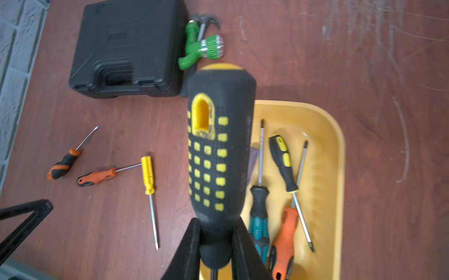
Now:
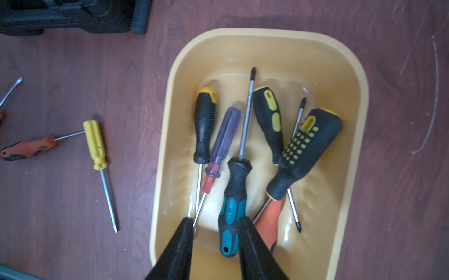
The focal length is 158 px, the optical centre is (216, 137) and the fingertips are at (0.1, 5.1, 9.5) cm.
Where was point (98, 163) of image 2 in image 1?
[149, 189]
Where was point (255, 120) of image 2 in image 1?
[271, 158]
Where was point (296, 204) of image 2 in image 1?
[308, 225]
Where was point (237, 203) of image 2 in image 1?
[262, 221]
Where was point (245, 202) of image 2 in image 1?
[266, 221]
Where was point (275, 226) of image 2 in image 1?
[291, 242]
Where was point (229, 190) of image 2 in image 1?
[253, 211]
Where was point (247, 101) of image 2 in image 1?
[260, 142]
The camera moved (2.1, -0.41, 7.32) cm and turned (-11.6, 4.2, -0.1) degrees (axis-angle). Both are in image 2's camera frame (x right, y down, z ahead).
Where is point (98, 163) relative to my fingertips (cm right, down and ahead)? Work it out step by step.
In image 1: (149, 189)
Lens distortion: small
Without the rotation = (149, 189) rotated by (11.6, -4.2, 0.1) degrees = (138, 156)
Disparity in x = 138 - 98 = 40 px
Pixels from centre = 138 - 216 = -78 px
Depth = (focal length * move right - pixels from centre * move ahead) / disparity = (158 * 2.1 - (-78) * 7.32) / 40 = (331.8 - (-570.96)) / 40 = 902.76 / 40 = 22.6 cm
Right of the camera ~ -16.9 cm
Down from the camera ~ 3.5 cm
From the fingertips = (right, down, depth) - fingertips = (-16.9, 3.5, 22.6) - (0.1, 5.1, 9.5) = (-17.0, -1.6, 13.1) cm
If I closed now, would that point be between the fingertips? no
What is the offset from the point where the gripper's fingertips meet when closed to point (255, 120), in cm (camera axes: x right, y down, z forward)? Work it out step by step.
In image 1: (271, 158)
Lens distortion: small
Without the rotation = (271, 158) rotated by (11.6, -4.2, 0.1) degrees = (258, 126)
Disparity in y = 126 - 120 = 6 px, too small to triangulate
Depth ~ 19.5 cm
Right of the camera ~ 4.9 cm
Down from the camera ~ -1.9 cm
From the fingertips = (right, down, depth) - fingertips = (4.9, -1.9, 19.5) - (0.1, 5.1, 9.5) = (4.8, -7.0, 10.0) cm
If I closed now, would that point be between the fingertips? no
